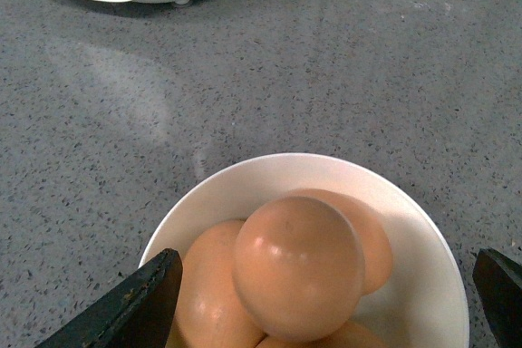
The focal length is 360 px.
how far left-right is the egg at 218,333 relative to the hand Left: 3.3 centimeters.
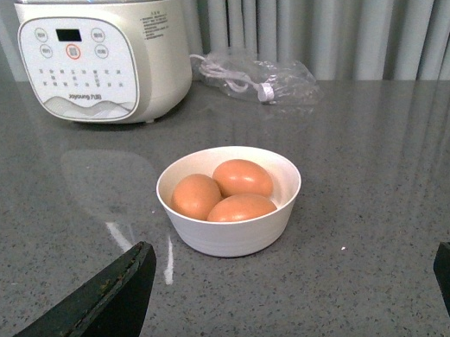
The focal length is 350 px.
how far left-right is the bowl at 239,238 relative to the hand Left: 2.4 centimeters.
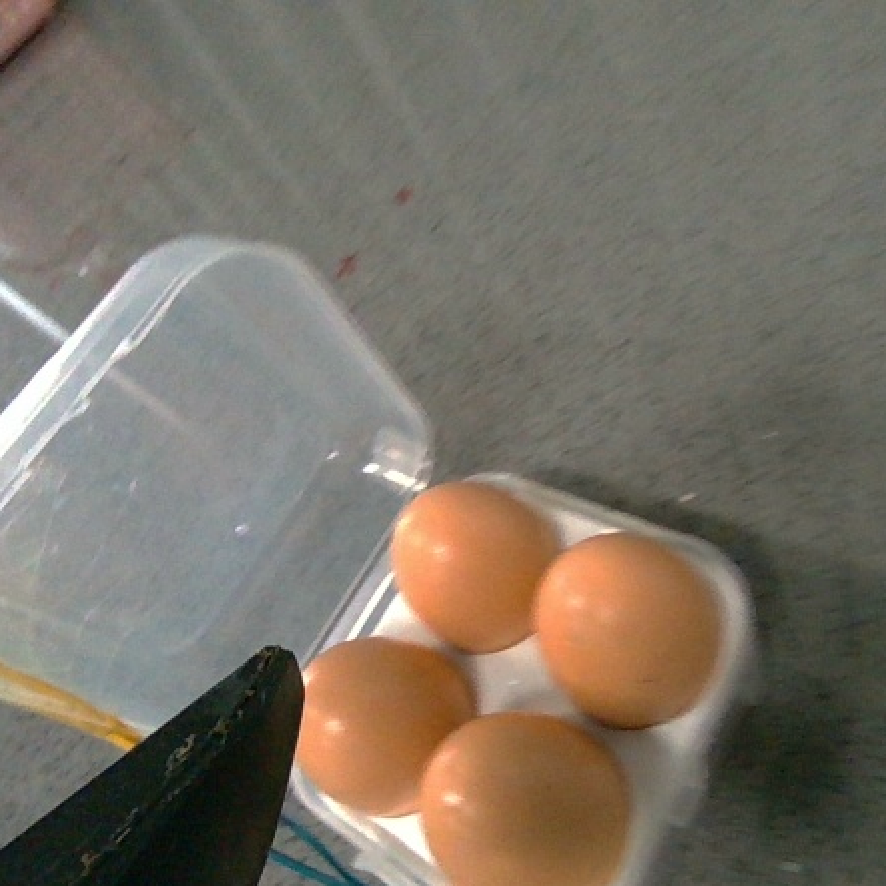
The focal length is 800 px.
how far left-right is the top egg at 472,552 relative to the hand Left: 2.6 centimeters.
